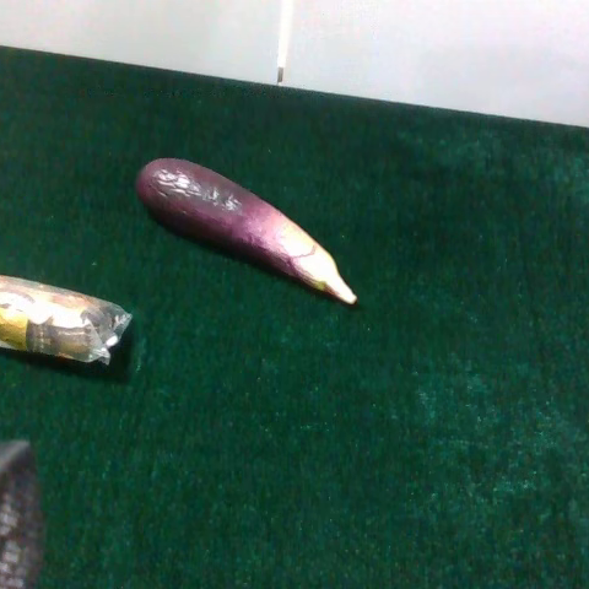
In the real world, the longest dimension of the glossy purple eggplant is about 14.5 cm.
Looking through the camera, the glossy purple eggplant is about 49.5 cm away.
The distance from the camera to the wrapped snack packet is 42.6 cm.
A grasp on the glossy purple eggplant requires a jaw opening of about 4.1 cm.
